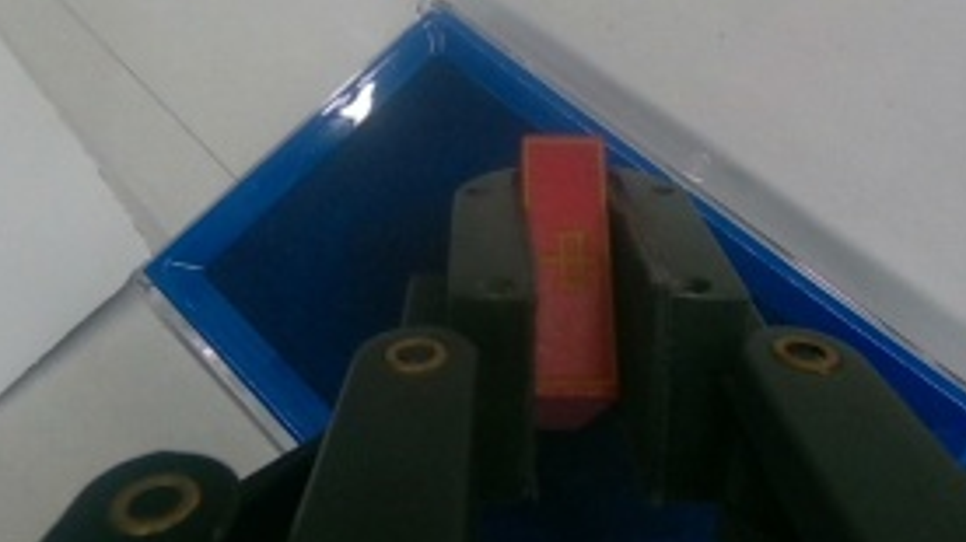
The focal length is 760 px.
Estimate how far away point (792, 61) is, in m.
0.174
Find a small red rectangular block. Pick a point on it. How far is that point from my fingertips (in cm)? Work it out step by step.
Where the fingertips would meet: at (555, 235), depth ≈ 11.2 cm
Small red rectangular block: at (575, 382), depth ≈ 8.8 cm
Ahead = object depth - fingertip depth = 8.8 - 11.2 = -2.4 cm
Right of the fingertips ≈ 0.0 cm
Down from the fingertips ≈ 1.6 cm
Distance = √(ahead² + right² + down²) = √((-2.4)² + 0.0² + 1.6²) = 2.9 cm
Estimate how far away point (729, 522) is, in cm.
7.5
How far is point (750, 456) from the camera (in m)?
0.070
